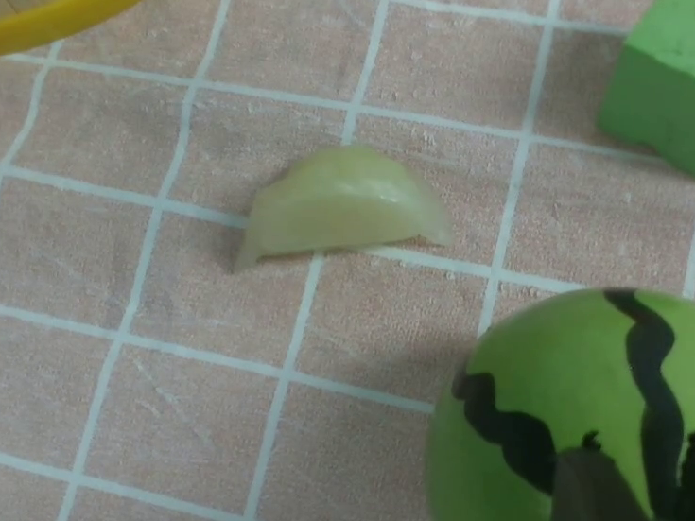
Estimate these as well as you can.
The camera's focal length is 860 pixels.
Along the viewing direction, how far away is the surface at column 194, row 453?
It's 22.4 cm away.

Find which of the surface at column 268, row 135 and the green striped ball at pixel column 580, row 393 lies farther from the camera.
The surface at column 268, row 135 is the more distant one.

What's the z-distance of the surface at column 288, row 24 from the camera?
26.4 cm or so.

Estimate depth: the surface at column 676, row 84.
Its depth is about 21.2 cm.

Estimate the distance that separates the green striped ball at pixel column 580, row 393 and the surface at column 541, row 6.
roughly 14.6 cm

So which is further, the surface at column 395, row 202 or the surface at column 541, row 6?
The surface at column 541, row 6.

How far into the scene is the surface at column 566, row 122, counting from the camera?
24.5 cm from the camera.

